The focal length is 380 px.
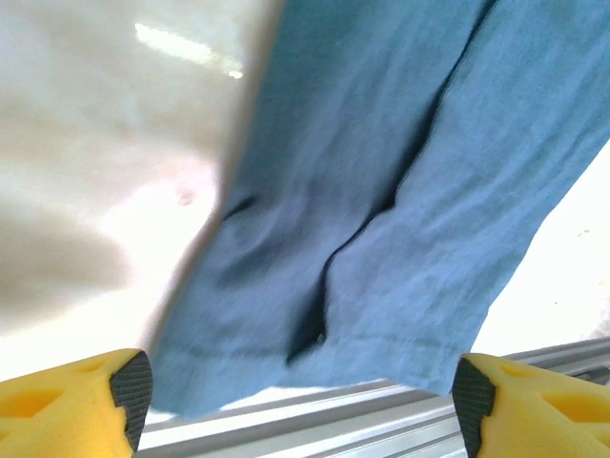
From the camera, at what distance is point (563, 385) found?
7.3 cm

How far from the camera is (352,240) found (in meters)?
0.137

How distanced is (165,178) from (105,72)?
2.9cm

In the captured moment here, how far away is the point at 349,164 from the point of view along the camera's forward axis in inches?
5.01

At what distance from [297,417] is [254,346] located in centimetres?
7.4

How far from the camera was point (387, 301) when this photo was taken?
0.168 m

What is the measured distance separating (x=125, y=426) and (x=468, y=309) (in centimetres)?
17.8

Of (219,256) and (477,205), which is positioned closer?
(219,256)

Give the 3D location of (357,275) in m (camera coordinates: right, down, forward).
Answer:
(0.024, 0.017, 0.151)

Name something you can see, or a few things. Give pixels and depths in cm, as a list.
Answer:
- hem [315,334]: 14.7 cm

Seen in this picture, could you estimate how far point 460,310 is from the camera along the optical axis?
202mm

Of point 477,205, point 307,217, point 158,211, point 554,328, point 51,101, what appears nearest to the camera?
point 51,101

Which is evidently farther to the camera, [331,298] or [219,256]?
[331,298]

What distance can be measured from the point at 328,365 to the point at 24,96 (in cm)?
13.6

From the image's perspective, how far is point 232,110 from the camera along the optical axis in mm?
101

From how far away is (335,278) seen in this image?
14.0cm

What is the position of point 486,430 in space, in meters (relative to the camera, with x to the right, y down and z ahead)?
(0.040, 0.042, 0.079)

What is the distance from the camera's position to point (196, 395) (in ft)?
0.424
